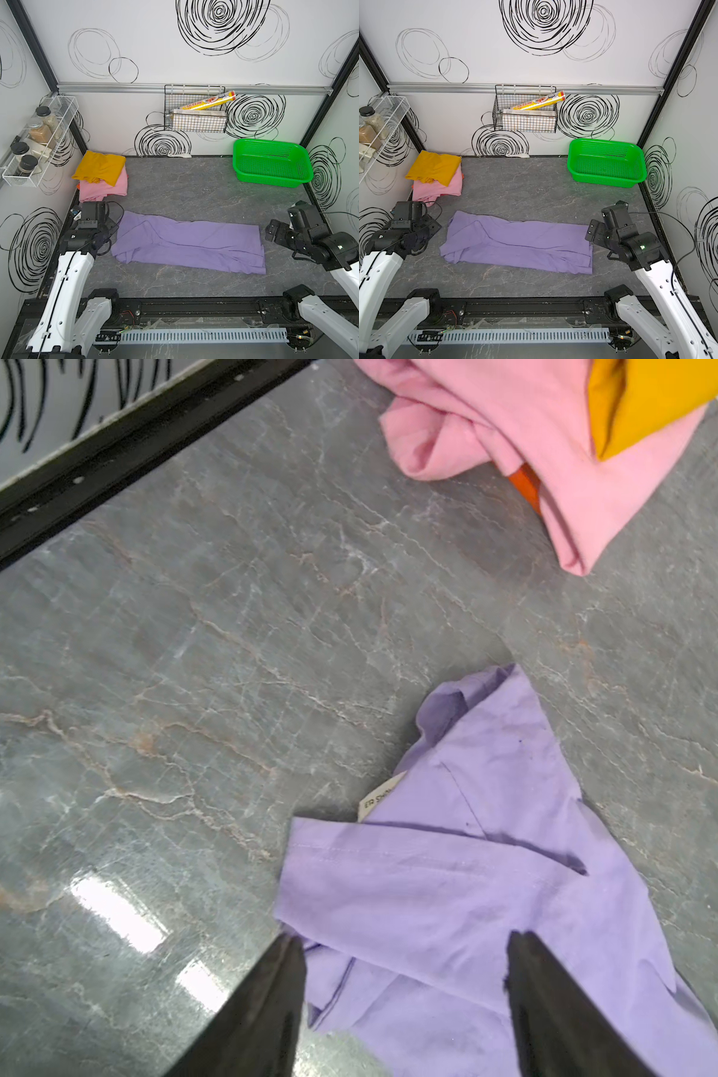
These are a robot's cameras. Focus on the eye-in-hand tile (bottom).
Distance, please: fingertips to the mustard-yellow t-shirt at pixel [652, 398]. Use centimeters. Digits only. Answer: 30
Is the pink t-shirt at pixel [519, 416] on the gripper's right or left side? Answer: right
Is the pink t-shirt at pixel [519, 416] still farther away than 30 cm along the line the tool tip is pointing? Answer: no
